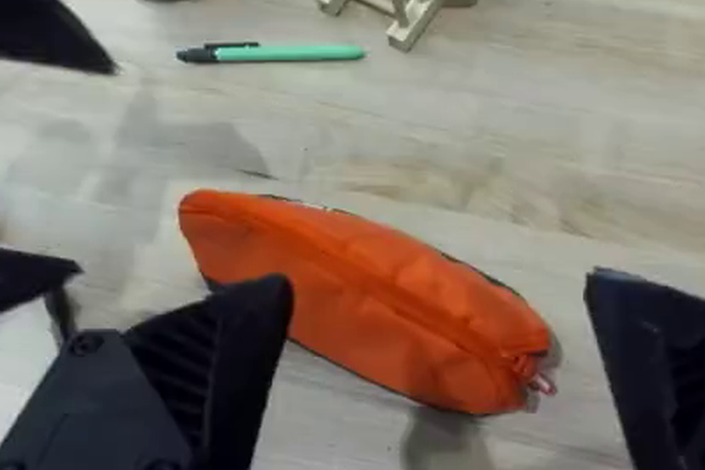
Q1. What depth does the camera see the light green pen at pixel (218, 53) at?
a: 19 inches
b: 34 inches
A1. a

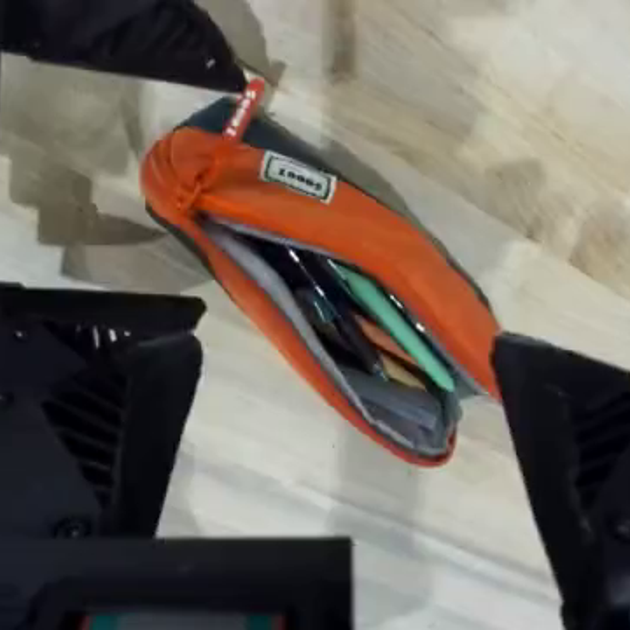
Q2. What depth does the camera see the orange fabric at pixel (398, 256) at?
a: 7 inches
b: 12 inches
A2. b

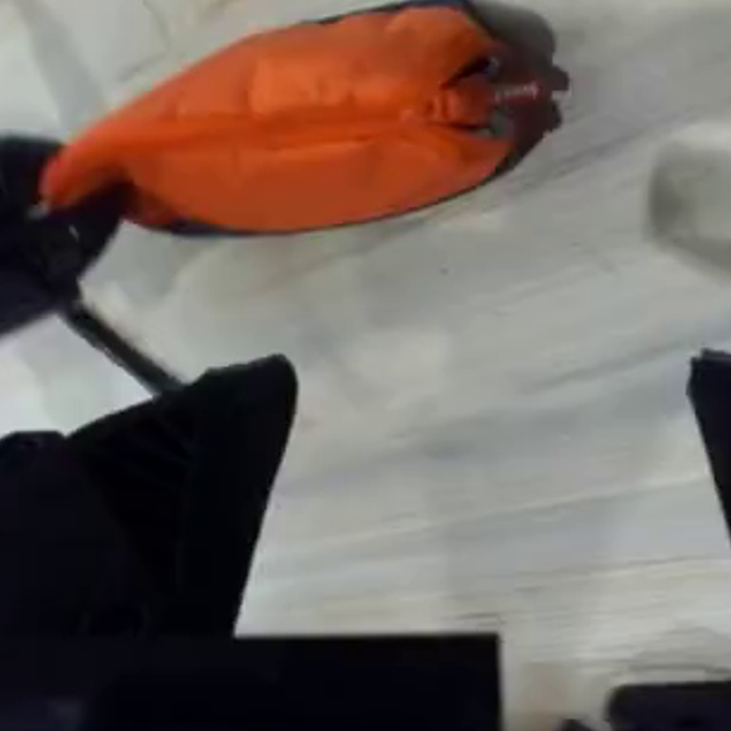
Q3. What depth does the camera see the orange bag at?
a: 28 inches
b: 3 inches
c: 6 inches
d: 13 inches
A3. d

